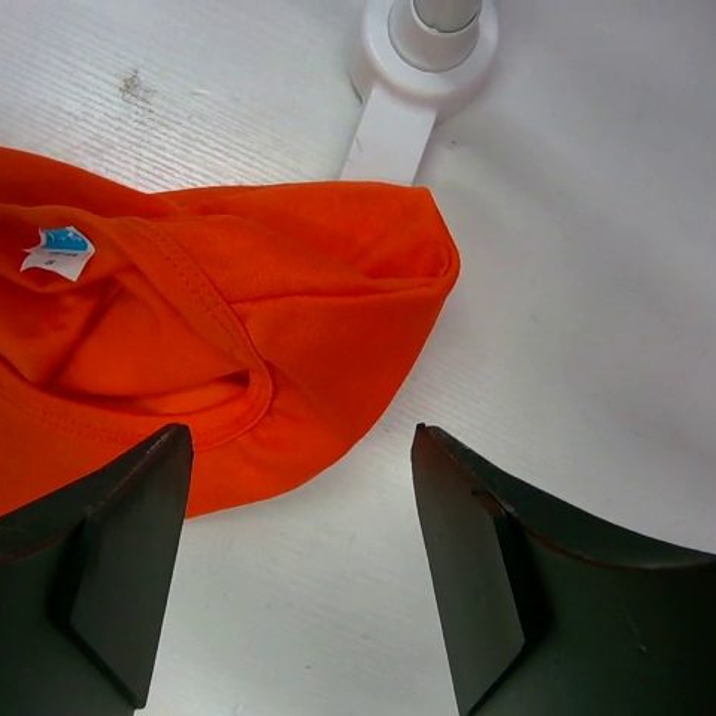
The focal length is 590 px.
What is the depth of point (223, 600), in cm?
25.4
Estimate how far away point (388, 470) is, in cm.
25.6
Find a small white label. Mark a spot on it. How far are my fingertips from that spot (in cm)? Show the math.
Where the fingertips would meet: at (299, 438), depth ≈ 14.9 cm
Small white label: at (63, 252), depth ≈ 21.0 cm
Forward = object depth - fingertip depth = 21.0 - 14.9 = 6.1 cm
Right of the fingertips ≈ -8.5 cm
Down from the fingertips ≈ -5.8 cm
Total distance = √(forward² + right² + down²) = √(6.1² + (-8.5)² + (-5.8)²) = 12.0 cm
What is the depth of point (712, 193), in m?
0.260
